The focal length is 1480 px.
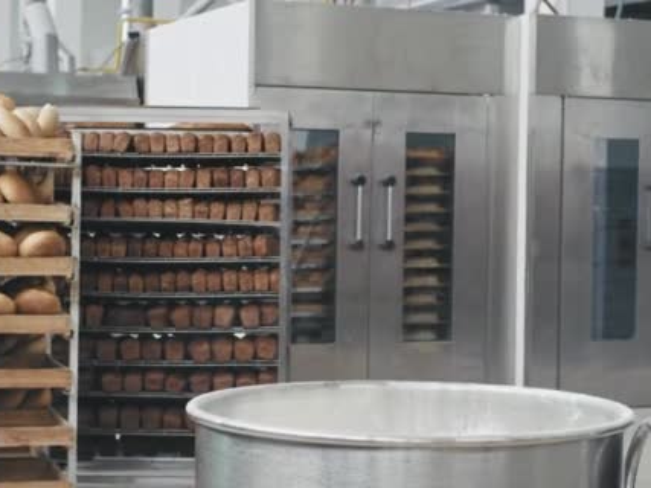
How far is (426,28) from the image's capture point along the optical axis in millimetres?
8213

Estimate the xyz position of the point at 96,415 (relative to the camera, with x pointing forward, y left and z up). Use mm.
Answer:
(6372, 977, -733)

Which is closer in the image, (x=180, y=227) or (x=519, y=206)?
(x=180, y=227)

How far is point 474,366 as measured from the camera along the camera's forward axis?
8.30 m

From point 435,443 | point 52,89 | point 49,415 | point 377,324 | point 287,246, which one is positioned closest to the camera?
point 435,443

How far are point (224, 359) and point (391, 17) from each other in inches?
103

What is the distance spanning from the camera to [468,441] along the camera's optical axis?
210 centimetres

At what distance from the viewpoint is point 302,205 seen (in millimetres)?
7984

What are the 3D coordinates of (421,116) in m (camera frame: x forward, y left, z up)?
(8.14, -0.53, 0.70)

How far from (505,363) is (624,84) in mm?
1721

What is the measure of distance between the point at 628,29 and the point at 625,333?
5.69ft

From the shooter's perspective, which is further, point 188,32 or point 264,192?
point 188,32

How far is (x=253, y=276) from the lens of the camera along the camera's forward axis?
20.7 feet

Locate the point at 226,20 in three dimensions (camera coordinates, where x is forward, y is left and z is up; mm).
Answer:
(8114, 541, 1219)

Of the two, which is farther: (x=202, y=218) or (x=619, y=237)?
(x=619, y=237)

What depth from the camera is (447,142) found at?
821 centimetres

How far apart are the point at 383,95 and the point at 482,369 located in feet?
5.36

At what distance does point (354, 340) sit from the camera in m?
8.08

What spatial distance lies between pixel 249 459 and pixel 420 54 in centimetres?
618

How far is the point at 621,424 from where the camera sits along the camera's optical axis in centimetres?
232

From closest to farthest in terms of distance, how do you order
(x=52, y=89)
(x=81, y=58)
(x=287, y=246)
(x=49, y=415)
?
(x=49, y=415) → (x=287, y=246) → (x=52, y=89) → (x=81, y=58)

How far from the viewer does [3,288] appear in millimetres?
4909

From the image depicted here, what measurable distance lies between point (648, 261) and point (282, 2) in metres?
2.57
